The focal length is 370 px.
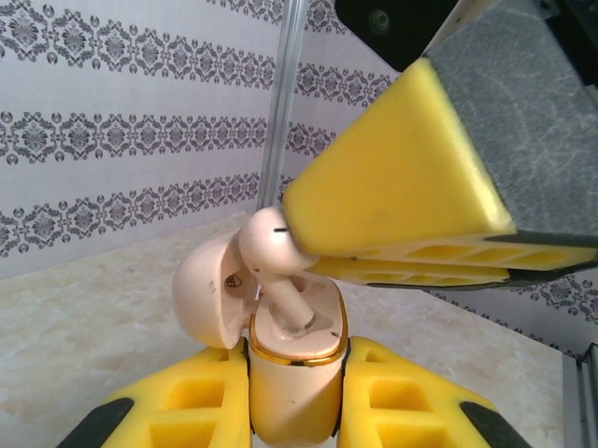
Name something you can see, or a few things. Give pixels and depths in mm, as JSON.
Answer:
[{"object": "charging case", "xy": [289, 393], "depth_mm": 79}]

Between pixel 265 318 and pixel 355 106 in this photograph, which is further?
pixel 355 106

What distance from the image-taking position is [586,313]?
0.621m

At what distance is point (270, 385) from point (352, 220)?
40mm

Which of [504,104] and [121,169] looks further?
[121,169]

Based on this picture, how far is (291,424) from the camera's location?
0.269 ft

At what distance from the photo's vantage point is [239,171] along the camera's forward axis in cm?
86.8

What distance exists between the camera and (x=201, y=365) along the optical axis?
0.079 m

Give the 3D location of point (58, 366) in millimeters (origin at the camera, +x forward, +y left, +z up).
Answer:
(404, 260, -155)

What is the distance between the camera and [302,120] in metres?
0.870

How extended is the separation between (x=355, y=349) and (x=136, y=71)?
2.091ft

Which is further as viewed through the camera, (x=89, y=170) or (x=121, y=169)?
(x=121, y=169)

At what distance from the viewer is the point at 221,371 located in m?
0.077

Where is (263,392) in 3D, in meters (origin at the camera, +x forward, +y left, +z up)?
(0.081, 0.006, -0.036)

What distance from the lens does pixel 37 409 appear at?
354 mm

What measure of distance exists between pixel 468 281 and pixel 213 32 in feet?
2.358

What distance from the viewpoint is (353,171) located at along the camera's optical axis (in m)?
0.071
